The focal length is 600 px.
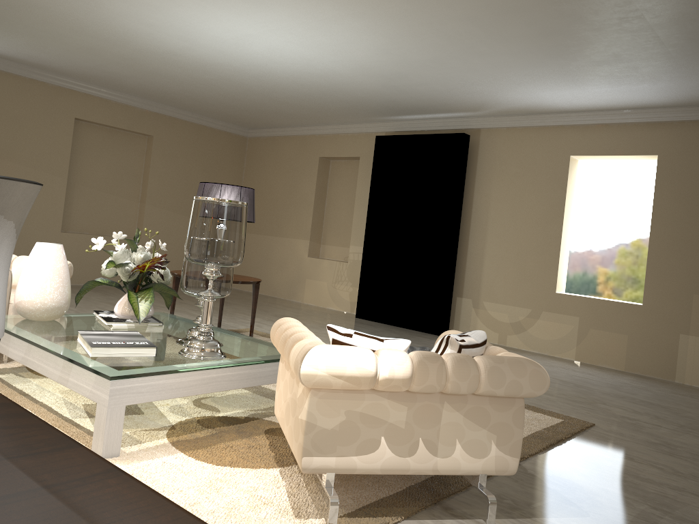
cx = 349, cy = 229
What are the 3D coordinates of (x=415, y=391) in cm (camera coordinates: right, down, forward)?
(21, 51, 191)

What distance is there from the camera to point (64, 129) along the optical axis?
691 centimetres

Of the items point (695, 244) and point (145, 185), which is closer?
point (695, 244)

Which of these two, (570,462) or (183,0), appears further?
(183,0)

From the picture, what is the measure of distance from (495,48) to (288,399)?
316 centimetres

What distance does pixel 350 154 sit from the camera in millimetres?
7660

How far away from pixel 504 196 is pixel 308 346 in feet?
15.8

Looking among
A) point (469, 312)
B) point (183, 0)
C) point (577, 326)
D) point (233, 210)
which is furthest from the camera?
point (469, 312)

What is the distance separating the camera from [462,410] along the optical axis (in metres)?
1.96

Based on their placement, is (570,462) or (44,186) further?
(44,186)

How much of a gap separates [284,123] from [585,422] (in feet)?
19.2

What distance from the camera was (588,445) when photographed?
9.89 ft

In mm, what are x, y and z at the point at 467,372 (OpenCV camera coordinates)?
(375, 454, 1914)

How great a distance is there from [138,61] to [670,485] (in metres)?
5.40

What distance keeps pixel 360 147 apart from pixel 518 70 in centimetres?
306

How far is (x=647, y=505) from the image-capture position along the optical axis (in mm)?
2308

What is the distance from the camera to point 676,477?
2670 mm

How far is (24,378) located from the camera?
302 centimetres

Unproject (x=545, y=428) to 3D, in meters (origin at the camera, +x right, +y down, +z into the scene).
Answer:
(1.03, 1.05, 3.18)

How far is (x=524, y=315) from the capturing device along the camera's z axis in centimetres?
602

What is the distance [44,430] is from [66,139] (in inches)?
297

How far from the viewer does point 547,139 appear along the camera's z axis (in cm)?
602

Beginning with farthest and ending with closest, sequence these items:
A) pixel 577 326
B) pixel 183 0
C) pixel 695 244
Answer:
pixel 577 326 → pixel 695 244 → pixel 183 0
